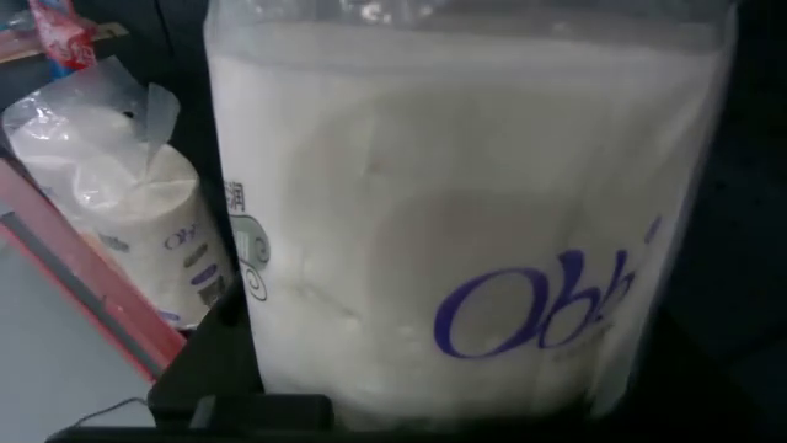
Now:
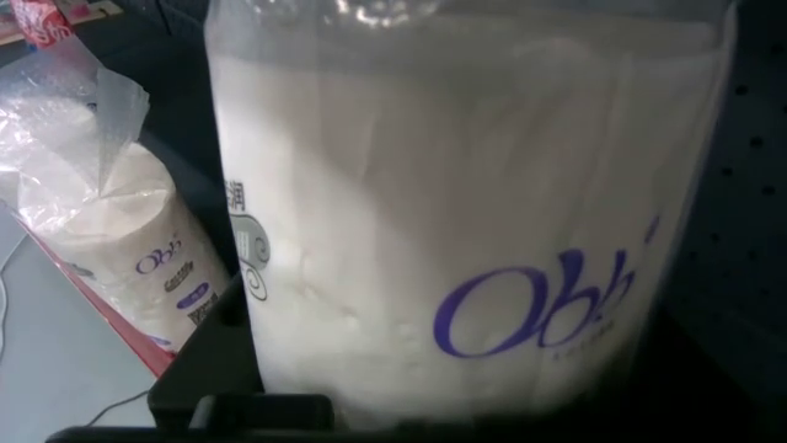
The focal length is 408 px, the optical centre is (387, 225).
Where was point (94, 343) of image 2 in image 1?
[70, 354]
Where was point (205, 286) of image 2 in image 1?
[215, 267]
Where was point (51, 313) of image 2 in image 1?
[26, 323]
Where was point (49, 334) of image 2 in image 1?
[24, 344]
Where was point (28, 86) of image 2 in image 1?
[76, 97]
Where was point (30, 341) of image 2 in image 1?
out of view
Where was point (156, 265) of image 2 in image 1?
[180, 242]
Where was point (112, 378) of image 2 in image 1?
[88, 388]
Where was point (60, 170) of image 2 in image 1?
[107, 163]
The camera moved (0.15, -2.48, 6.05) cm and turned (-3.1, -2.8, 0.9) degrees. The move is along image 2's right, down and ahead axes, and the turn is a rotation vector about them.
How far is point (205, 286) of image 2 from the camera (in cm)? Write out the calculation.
Same point in image 1: (215, 267)
Lens distortion: small
With the camera's turn undone = (215, 267) rotated by (3.1, 2.8, -0.9) degrees = (239, 247)
Parallax in y = 247 - 286 = -39 px
Pixels from centre = 247 - 225 = 22 px
Depth = (focal length * move down - pixels from centre * move ahead) / parallax = (408 * (-2.48) - 22 * 6.05) / (-39) = (-1011.84 - 133.1) / (-39) = -1144.94 / (-39) = 29.4 cm
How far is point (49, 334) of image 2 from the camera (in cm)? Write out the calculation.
Same point in image 1: (24, 344)
Lens distortion: small
With the camera's turn undone = (24, 344) rotated by (3.1, 2.8, -0.9) degrees = (65, 321)
Parallax in x = 65 - 49 = 16 px
Pixels from centre = 65 - 387 = -322 px
Depth = (focal length * move right - pixels from centre * move ahead) / parallax = (408 * 0.15 - (-322) * 6.05) / 16 = (61.2 - (-1948.1)) / 16 = 2009.3 / 16 = 125.6 cm
